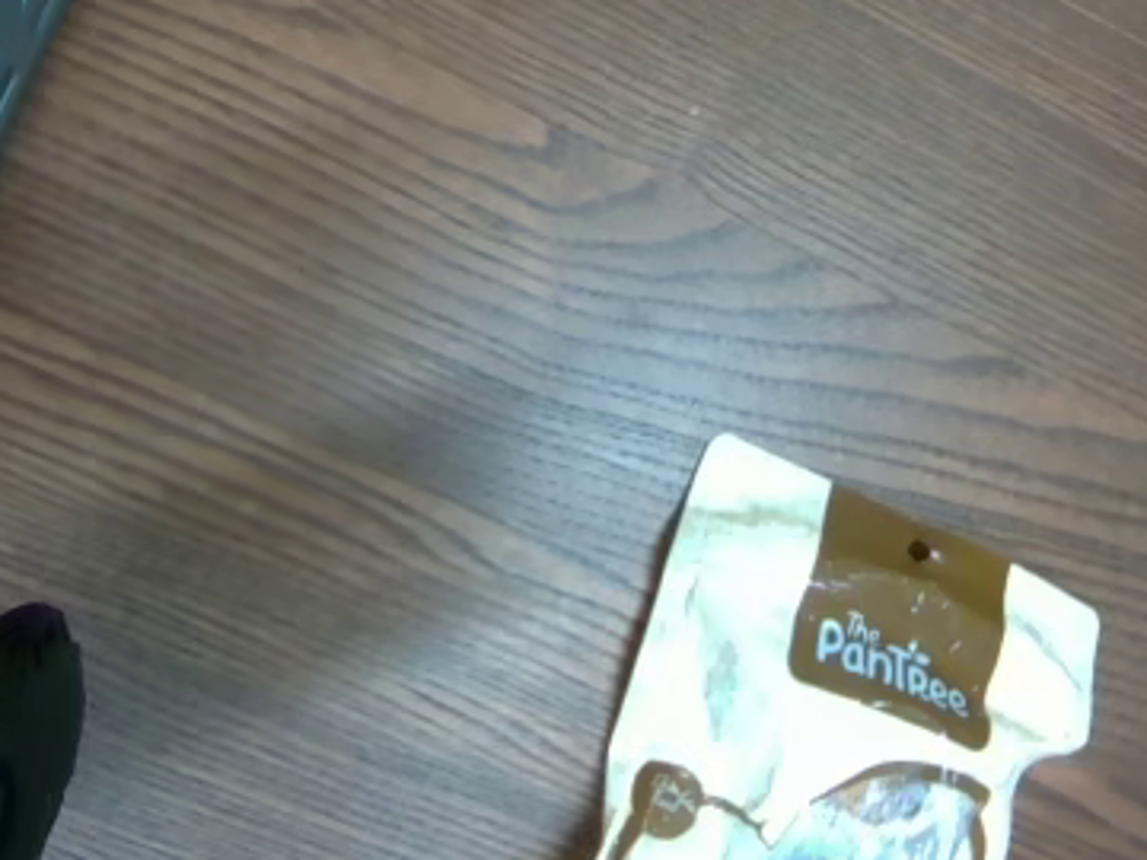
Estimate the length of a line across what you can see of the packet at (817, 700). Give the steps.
Real span: about 12.8 cm
Edge pixels: (640, 645), (1026, 766)
Span in the image = sqrt((1026 - 640)^2 + (766 - 645)^2) = 405 px
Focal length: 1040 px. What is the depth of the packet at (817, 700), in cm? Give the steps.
Distance = focal length * real span / span in the image = 1040 * 12.8 / 405 = 32.9 cm
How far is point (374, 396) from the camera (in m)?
0.318
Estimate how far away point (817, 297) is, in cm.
35.3
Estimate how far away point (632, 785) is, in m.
0.315
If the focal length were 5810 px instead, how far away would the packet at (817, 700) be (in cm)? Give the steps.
Distance = focal length * real span / span in the image = 5810 * 12.8 / 405 = 183.6 cm
